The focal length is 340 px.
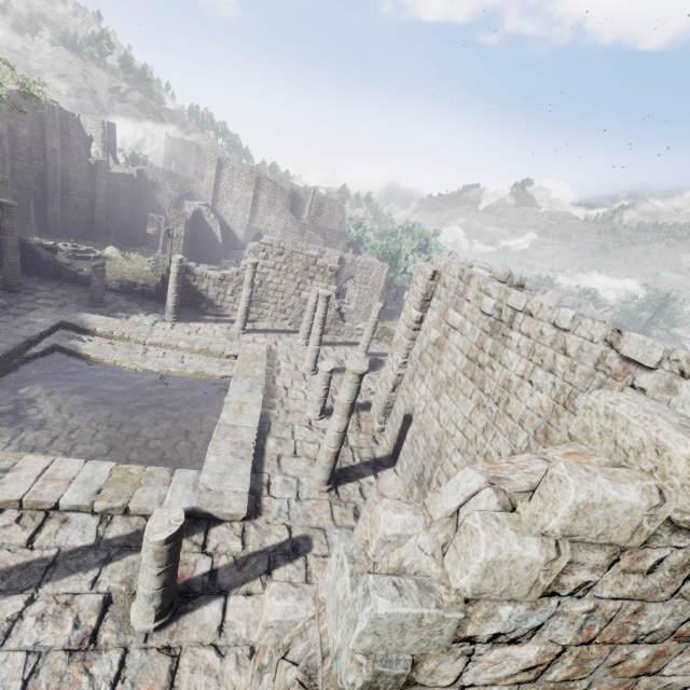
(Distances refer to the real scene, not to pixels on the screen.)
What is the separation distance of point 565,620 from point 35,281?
23.6 m

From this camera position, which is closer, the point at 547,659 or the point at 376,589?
the point at 376,589

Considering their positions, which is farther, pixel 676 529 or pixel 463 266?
pixel 463 266

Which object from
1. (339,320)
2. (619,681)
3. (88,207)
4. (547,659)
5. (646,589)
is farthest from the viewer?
(88,207)

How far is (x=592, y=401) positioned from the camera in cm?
223

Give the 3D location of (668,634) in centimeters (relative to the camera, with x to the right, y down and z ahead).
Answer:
(208, 186, 221)

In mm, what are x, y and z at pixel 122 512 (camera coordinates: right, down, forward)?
(-4860, 3660, 7531)

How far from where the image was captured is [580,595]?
6.30 ft

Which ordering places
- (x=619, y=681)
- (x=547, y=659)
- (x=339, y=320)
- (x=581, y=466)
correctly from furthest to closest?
1. (x=339, y=320)
2. (x=619, y=681)
3. (x=547, y=659)
4. (x=581, y=466)

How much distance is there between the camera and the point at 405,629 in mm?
1754

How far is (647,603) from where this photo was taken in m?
2.03

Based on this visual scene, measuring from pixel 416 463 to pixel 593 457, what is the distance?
29.5 ft

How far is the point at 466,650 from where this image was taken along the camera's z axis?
1968 mm

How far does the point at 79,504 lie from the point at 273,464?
4.62 m

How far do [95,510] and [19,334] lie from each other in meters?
8.73

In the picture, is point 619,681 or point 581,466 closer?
point 581,466

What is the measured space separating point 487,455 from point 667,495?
653 cm

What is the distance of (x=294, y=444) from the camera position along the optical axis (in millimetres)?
11438

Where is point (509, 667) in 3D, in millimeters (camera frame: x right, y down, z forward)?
(1001, 1965, 2100)

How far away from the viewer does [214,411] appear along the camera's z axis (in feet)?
40.2

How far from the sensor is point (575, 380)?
239 inches

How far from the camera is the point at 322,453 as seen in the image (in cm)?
959

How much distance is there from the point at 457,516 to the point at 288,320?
20.1m
